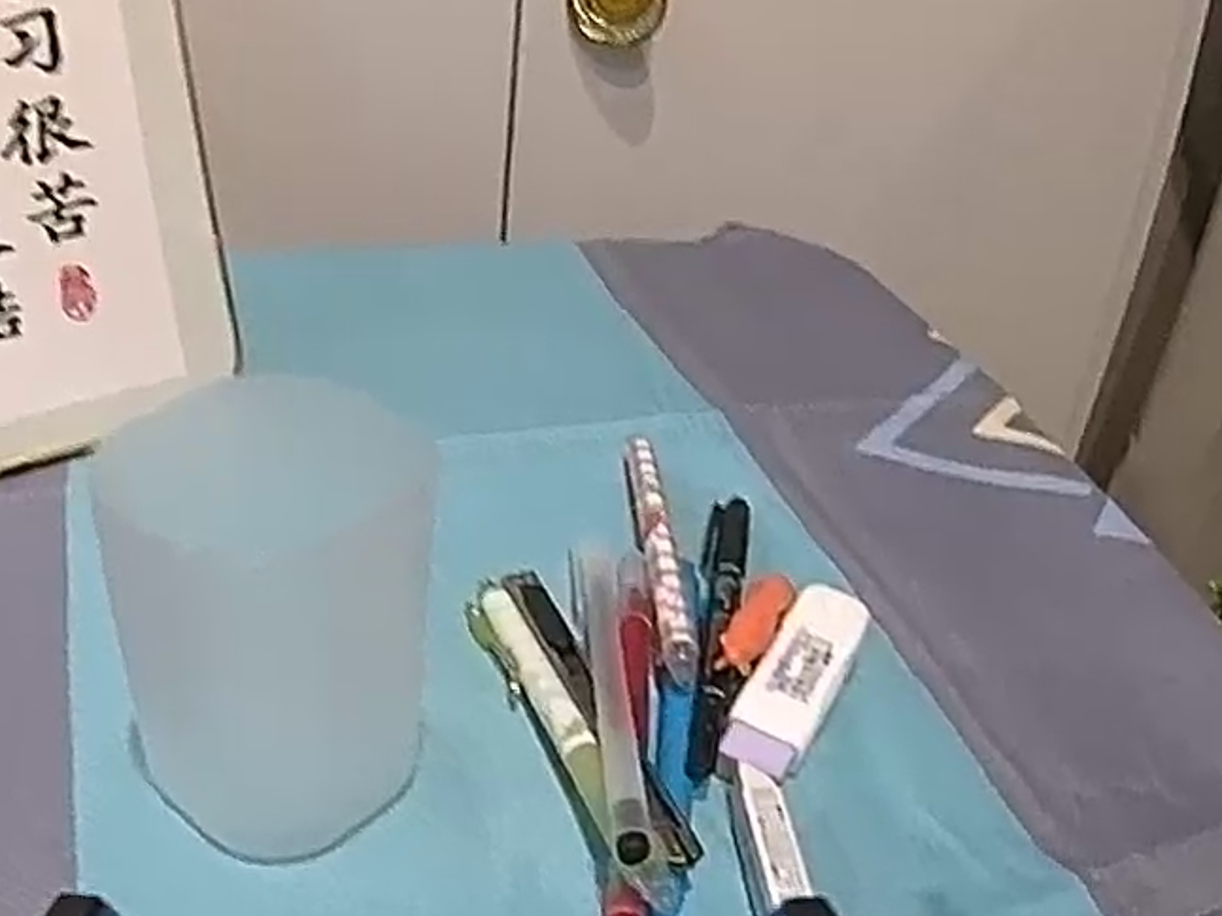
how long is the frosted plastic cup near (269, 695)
11.5 centimeters
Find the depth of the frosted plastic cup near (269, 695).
24.3 centimeters
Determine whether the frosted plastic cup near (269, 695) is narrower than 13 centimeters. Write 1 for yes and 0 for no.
1
